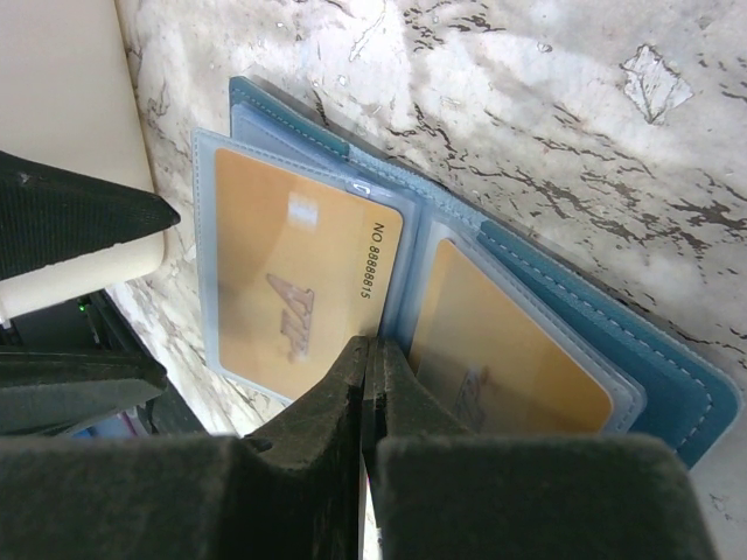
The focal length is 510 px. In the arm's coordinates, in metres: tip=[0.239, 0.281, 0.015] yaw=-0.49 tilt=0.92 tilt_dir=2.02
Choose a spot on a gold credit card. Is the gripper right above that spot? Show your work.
Gold credit card: at (308, 239)
Where the gripper would land: (389, 338)
Offset right in the image ~ -0.012 m
Offset up in the image ~ 0.032 m
Image right, in the arm's axes = (cos(yaw), sin(yaw)) = (cos(-0.49), sin(-0.49)) = (0.882, -0.471)
Image up, in the arm's axes = (-sin(yaw), cos(yaw)) = (0.471, 0.882)
Move = offset right * image right + offset up * image up = -0.012 * (0.882, -0.471) + 0.032 * (0.471, 0.882) = (0.004, 0.034) m
Goal = tip + move = (0.239, 0.281) + (0.004, 0.034) = (0.243, 0.315) m
Distance to move = sqrt(0.004**2 + 0.034**2) = 0.034 m
Lined up (within 0.02 m)? 0.034 >= 0.02, so no
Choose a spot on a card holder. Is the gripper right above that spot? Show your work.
Card holder: at (686, 414)
Where the gripper would land: (389, 338)
Offset right in the image ~ 0.081 m
Offset up in the image ~ 0.017 m, after correcting for the viewing angle (in raw pixels, the point is below the landing spot)
Image right, in the arm's axes = (cos(yaw), sin(yaw)) = (cos(-0.49), sin(-0.49)) = (0.882, -0.471)
Image up, in the arm's axes = (-sin(yaw), cos(yaw)) = (0.471, 0.882)
Move = offset right * image right + offset up * image up = 0.081 * (0.882, -0.471) + 0.017 * (0.471, 0.882) = (0.079, -0.023) m
Goal = tip + move = (0.239, 0.281) + (0.079, -0.023) = (0.318, 0.258) m
Distance to move = sqrt(0.079**2 + (-0.023)**2) = 0.082 m
Lined up (within 0.02 m)? 0.082 >= 0.02, so no
